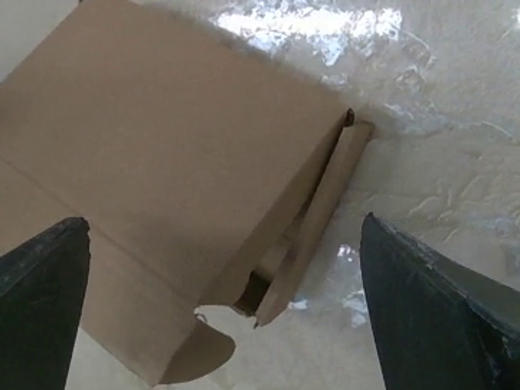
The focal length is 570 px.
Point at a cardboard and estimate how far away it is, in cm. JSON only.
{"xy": [205, 160], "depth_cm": 18.8}
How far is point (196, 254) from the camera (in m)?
0.17
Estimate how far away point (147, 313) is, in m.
0.17
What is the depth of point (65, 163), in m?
0.20
